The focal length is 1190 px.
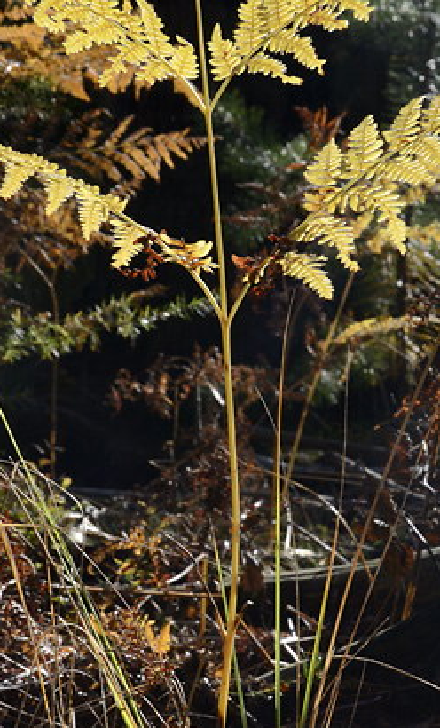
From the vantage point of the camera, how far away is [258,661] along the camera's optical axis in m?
2.80

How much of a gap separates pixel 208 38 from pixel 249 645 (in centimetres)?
244

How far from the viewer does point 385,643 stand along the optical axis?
268cm

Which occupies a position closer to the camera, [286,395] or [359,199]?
[359,199]

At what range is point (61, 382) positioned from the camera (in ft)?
14.8

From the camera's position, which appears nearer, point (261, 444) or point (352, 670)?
point (352, 670)

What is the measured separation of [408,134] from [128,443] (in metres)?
2.69

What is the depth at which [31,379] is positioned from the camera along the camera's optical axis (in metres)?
4.46

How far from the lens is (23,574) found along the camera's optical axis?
2.50 metres

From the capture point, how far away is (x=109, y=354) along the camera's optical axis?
455 centimetres

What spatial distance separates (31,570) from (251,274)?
109 centimetres

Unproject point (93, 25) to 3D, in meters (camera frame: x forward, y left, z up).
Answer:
(1.71, 0.18, 0.48)

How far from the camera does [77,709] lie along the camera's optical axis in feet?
7.61

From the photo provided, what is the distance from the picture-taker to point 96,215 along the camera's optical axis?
172 centimetres

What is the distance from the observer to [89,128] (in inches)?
127

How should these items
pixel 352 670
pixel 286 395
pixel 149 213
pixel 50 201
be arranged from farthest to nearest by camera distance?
pixel 149 213 → pixel 286 395 → pixel 352 670 → pixel 50 201

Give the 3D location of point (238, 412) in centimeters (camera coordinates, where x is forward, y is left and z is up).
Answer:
(285, -5, -12)

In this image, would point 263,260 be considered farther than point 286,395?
No

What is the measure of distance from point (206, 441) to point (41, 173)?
4.81 ft

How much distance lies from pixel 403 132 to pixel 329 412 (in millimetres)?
2993

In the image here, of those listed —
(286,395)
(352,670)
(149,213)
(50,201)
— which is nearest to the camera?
(50,201)

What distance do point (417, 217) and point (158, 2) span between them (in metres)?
1.29

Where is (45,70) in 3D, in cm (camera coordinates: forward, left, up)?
(305, 44, 75)
